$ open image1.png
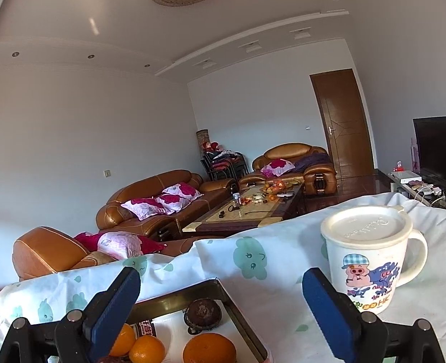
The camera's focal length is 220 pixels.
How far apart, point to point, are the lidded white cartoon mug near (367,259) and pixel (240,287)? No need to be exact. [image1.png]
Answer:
approx 169 mm
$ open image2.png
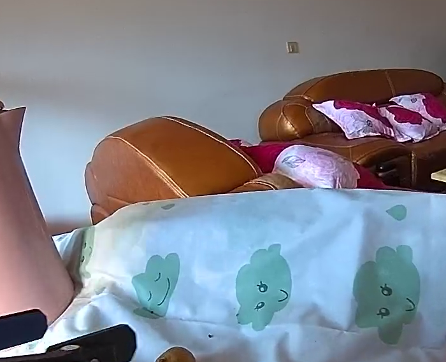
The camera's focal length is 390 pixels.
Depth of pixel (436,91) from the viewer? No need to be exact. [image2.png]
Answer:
I'd estimate 3111 mm.
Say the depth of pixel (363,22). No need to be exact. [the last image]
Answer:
Approximately 3051 mm.
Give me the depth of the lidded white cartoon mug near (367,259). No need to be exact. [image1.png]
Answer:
I'd say 148 mm.
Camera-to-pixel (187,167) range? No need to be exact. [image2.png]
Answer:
It's about 1197 mm away.
